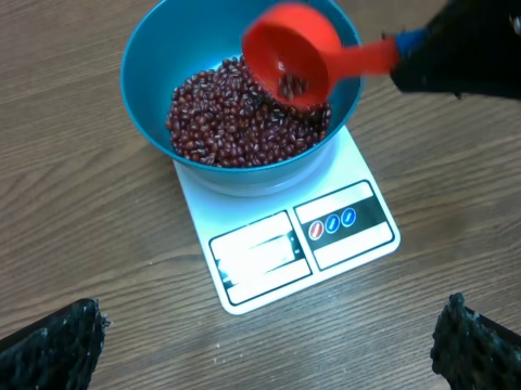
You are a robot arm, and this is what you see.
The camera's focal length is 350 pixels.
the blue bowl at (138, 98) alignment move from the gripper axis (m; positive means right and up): [-0.096, 0.025]
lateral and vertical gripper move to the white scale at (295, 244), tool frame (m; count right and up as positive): [0.017, -0.087]
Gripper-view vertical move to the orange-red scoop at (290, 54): up
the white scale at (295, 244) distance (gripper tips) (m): 0.187
